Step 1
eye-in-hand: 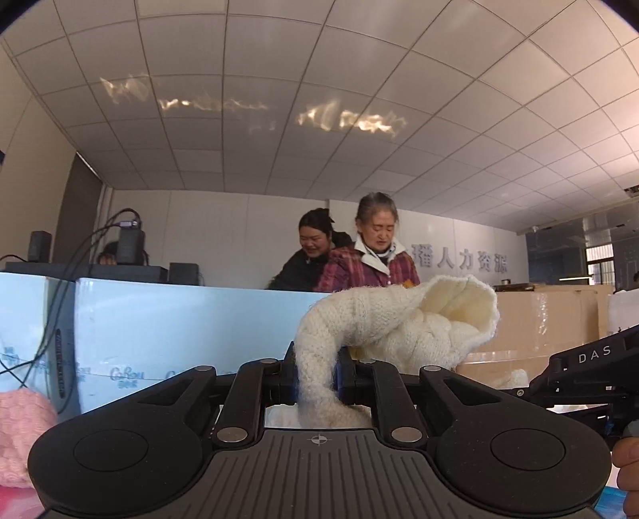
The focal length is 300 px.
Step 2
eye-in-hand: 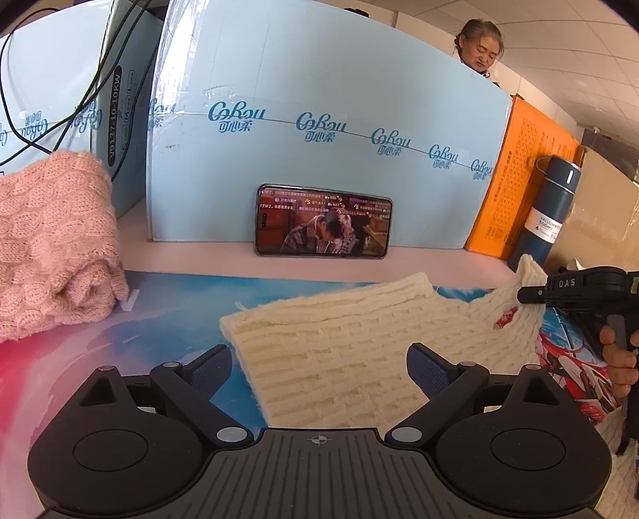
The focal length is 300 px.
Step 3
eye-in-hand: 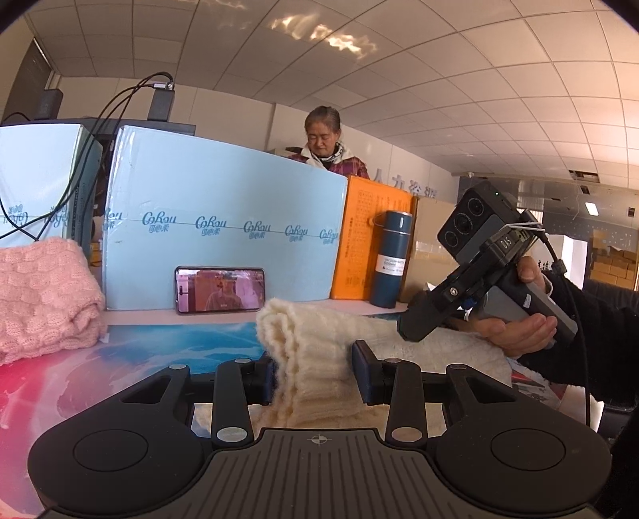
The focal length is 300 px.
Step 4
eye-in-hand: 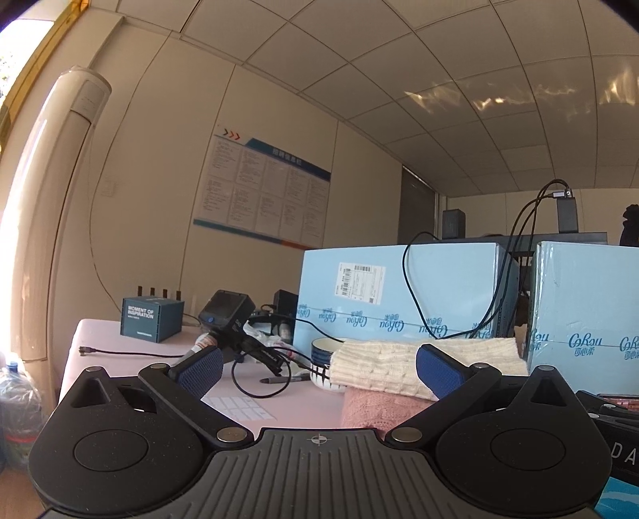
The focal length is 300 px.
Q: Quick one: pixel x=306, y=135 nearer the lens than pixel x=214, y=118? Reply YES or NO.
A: NO
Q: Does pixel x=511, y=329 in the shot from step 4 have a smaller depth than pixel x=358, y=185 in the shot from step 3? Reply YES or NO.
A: YES
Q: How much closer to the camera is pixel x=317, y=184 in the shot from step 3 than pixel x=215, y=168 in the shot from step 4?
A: 1.37 m
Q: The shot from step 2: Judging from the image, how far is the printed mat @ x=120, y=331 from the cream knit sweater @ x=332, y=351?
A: 0.15 m
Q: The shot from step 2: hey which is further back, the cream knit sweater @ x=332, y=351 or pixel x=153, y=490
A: The cream knit sweater @ x=332, y=351
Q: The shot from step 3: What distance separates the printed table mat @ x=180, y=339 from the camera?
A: 0.33 m
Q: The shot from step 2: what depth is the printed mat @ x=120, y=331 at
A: 0.18 m
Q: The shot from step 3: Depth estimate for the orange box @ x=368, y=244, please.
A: 0.70 m
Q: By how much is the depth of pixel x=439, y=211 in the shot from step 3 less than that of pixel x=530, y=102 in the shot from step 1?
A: 1.02 m
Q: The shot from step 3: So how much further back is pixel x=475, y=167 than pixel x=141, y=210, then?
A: 4.67 m
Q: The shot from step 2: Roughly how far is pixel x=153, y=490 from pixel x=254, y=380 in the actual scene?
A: 0.12 m
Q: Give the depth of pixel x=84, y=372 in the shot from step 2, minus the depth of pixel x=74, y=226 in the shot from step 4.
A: -1.15 m
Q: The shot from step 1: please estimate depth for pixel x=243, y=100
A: 2.13 m
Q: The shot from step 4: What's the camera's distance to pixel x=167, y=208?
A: 1.73 m
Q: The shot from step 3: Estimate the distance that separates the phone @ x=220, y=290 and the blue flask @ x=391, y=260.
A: 0.38 m
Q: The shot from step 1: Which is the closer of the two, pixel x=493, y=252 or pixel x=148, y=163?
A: Pixel x=148, y=163
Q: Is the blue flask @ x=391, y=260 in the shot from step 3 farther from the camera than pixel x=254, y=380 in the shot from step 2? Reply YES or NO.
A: YES
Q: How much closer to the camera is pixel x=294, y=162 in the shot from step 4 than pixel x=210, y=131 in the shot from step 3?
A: 1.13 m
